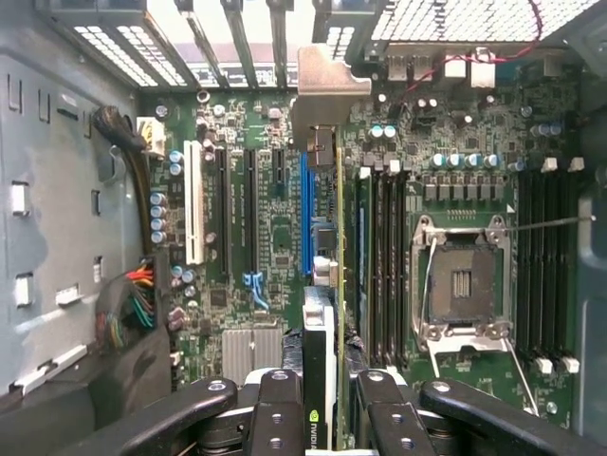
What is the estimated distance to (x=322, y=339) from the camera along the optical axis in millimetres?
126

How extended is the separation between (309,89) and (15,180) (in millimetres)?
126

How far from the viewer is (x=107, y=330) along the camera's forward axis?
8.08 inches

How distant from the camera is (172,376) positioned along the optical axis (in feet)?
0.887

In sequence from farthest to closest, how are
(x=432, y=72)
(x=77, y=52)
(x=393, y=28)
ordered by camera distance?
1. (x=432, y=72)
2. (x=393, y=28)
3. (x=77, y=52)

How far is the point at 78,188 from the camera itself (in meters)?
0.196

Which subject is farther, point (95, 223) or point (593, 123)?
point (593, 123)

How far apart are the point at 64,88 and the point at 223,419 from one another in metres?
0.179

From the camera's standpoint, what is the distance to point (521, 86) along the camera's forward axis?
0.905 ft

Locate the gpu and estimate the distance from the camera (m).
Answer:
[320,361], 0.126 m

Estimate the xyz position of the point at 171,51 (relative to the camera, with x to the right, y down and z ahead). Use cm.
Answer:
(-7.3, -10.0, 20.6)

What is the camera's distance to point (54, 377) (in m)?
0.166

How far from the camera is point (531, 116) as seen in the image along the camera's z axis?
278mm

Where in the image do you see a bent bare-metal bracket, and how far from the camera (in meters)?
(327,90), 0.126 meters

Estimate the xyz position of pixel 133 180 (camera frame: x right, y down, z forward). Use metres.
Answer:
(-0.120, -0.037, 0.262)

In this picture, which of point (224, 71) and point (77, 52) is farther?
point (224, 71)

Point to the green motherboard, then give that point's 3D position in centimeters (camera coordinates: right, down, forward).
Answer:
[275,238], at (-2.0, 0.5, 27.6)

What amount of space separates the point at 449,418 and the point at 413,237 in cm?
19.4

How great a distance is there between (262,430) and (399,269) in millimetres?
213

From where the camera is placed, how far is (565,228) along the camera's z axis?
28.0 centimetres
